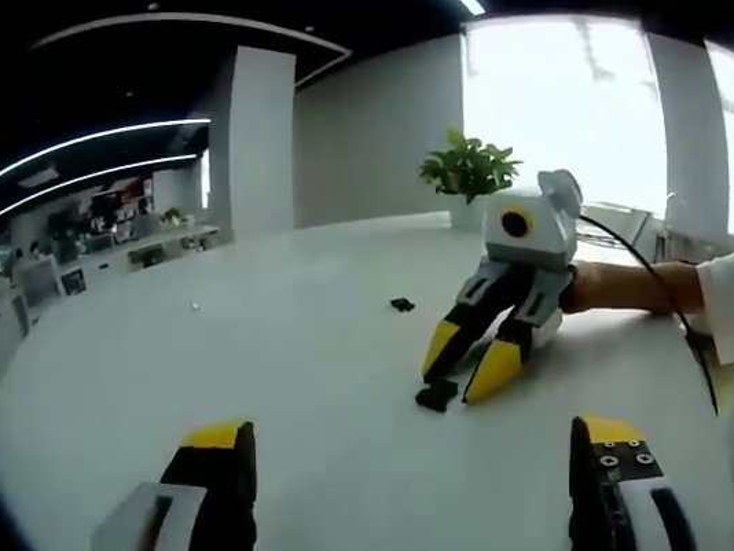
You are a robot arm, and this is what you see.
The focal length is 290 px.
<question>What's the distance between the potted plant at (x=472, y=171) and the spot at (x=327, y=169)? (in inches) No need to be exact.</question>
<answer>approx. 108 in</answer>
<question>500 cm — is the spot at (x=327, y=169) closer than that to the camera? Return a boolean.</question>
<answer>true</answer>
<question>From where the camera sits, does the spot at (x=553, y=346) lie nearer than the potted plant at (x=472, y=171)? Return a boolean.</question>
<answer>true</answer>
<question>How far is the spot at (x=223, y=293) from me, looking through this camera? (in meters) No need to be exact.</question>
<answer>approx. 0.45 m</answer>
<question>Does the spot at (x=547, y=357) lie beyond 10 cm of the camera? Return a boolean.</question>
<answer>true</answer>
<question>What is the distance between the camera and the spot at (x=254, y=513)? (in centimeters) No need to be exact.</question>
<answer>approx. 10 cm</answer>
